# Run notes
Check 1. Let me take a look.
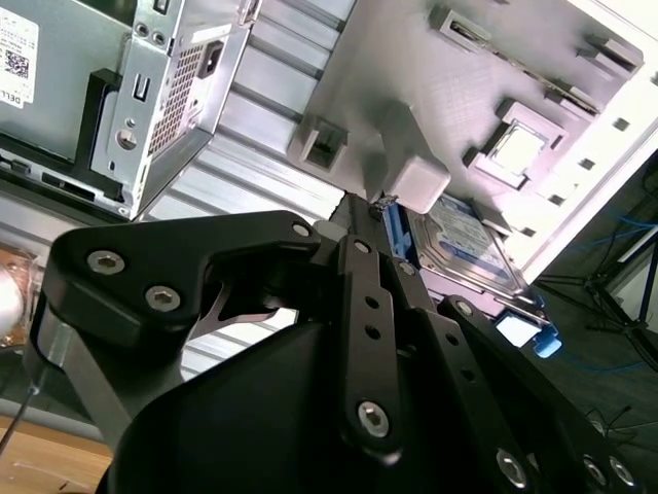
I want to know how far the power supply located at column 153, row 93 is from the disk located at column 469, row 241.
22.8 centimetres
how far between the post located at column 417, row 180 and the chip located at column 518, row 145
16.6 centimetres
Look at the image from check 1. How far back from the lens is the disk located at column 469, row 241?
30.0 centimetres
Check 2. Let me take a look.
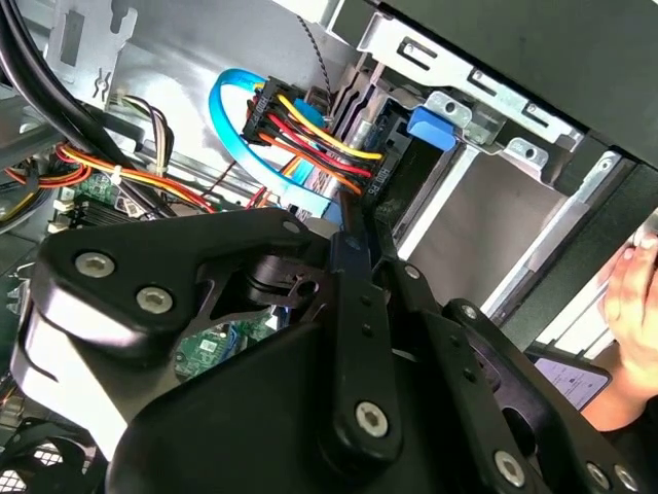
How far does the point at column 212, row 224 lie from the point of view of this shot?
9.8 centimetres
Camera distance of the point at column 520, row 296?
16.3 centimetres
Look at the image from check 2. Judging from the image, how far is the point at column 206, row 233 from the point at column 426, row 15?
8.6 centimetres
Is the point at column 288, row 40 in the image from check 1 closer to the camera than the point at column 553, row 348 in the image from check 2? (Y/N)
Y
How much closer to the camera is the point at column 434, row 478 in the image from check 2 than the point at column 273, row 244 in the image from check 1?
3.9 centimetres
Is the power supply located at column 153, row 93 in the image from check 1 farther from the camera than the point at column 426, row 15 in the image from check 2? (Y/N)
Y
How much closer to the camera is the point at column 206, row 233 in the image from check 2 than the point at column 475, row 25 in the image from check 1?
19.0 centimetres
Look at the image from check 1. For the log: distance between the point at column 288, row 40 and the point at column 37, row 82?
18.8 centimetres
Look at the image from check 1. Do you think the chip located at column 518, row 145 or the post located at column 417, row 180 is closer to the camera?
the post
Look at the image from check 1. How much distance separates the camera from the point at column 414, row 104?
33.6 centimetres
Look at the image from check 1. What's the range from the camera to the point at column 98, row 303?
6.7 centimetres
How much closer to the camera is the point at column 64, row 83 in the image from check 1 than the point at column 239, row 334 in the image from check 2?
16.2 centimetres
